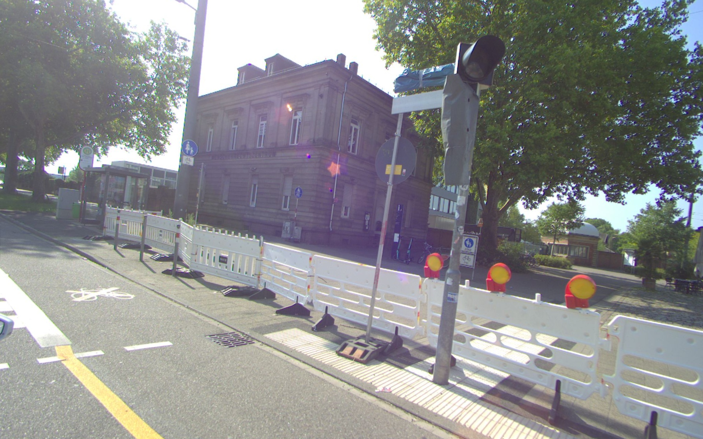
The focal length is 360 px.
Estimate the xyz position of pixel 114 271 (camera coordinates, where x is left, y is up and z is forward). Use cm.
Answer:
(517, -87, 782)

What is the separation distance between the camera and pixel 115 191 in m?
17.5

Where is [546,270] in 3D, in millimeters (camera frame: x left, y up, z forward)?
(-14501, -2945, 27130)

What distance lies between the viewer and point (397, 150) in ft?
15.1

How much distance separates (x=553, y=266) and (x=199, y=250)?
110 feet

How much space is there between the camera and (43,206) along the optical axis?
78.3ft

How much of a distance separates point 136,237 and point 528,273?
66.1ft

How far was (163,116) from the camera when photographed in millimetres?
30394

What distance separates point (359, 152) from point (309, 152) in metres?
3.58

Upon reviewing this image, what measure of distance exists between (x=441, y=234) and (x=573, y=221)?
41.1ft

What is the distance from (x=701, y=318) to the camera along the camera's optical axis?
11.6m

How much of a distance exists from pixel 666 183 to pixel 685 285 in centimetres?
614

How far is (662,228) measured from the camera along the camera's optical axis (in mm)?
36523

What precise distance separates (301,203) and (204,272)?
12999 mm

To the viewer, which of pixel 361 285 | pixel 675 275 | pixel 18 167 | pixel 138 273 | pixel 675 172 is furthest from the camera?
pixel 18 167

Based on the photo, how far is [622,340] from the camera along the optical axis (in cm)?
720

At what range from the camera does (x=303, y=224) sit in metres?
20.6

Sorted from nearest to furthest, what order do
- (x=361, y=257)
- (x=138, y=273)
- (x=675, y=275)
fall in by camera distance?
(x=138, y=273)
(x=361, y=257)
(x=675, y=275)

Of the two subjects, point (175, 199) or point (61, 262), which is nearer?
point (61, 262)

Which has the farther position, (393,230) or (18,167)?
(18,167)

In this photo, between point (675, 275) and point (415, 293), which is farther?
point (675, 275)

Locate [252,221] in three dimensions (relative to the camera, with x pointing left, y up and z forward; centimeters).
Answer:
(666, 47, 2388)

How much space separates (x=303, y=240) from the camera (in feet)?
66.9
